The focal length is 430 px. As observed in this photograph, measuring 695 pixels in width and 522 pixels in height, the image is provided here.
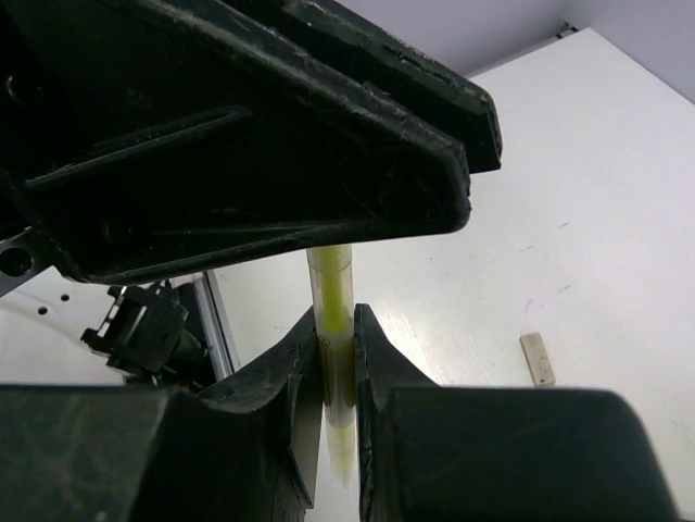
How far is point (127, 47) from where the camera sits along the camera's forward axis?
71 mm

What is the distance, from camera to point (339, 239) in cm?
8.0

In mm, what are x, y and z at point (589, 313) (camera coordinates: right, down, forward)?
(256, 61, 466)

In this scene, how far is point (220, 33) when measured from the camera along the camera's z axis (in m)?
0.065

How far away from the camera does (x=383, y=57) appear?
77 millimetres

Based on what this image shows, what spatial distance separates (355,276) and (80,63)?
0.466 meters

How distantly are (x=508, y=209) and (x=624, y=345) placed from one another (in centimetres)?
20.5

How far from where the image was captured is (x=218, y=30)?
0.066 m

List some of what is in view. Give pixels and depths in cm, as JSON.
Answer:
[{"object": "pale yellow pen", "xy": [331, 285], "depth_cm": 10.7}]

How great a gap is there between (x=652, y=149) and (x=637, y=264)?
18.1 cm

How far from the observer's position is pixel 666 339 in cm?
44.0

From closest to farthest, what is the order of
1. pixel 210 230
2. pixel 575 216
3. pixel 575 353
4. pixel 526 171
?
pixel 210 230, pixel 575 353, pixel 575 216, pixel 526 171

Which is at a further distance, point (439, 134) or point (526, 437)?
point (439, 134)

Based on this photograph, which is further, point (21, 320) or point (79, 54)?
point (21, 320)

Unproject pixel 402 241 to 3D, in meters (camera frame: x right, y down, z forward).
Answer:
(0.058, -0.020, 0.550)

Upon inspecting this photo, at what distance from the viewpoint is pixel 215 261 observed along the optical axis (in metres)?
0.090

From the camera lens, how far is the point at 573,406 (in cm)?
3.4

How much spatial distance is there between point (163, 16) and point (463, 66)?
75.6 cm
